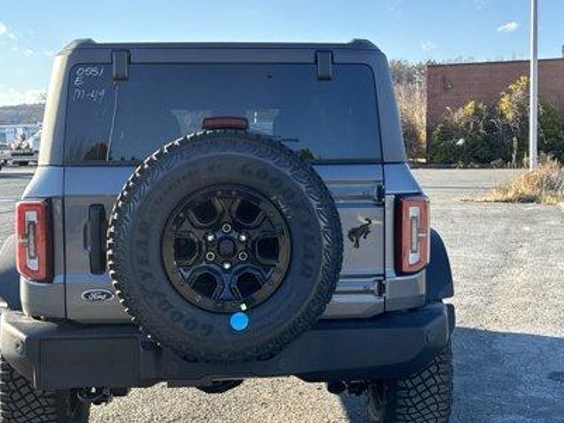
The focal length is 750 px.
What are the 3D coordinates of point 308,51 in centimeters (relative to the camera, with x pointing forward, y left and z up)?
(366, -13, 78)

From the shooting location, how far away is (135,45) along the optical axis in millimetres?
3604

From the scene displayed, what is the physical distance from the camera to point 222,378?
3223mm

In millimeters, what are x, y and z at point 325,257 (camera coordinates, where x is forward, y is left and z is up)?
(3048, -177, -189)

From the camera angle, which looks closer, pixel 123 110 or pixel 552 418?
pixel 123 110

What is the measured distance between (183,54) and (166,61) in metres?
0.09

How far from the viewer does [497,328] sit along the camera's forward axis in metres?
6.54

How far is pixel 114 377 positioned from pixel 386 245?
1.34 meters

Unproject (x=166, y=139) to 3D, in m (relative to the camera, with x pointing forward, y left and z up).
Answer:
(3.61, 0.56, 0.35)

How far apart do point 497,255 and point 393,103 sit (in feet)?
24.2

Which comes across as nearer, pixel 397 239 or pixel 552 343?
pixel 397 239

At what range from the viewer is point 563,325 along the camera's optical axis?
6.60 metres

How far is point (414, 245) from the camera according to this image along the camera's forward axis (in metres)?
3.47

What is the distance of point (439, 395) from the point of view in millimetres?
3787

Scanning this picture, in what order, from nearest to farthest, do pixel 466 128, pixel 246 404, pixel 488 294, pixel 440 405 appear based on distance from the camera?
pixel 440 405 → pixel 246 404 → pixel 488 294 → pixel 466 128

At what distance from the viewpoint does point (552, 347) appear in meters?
5.92

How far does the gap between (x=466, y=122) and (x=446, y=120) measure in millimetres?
1209

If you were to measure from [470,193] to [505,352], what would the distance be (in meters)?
16.1

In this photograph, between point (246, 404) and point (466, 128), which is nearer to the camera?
point (246, 404)

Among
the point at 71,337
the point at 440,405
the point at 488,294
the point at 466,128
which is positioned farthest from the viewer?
the point at 466,128

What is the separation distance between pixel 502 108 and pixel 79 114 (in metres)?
35.0

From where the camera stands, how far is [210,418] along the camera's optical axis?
4.44 metres

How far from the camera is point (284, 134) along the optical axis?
11.9 ft
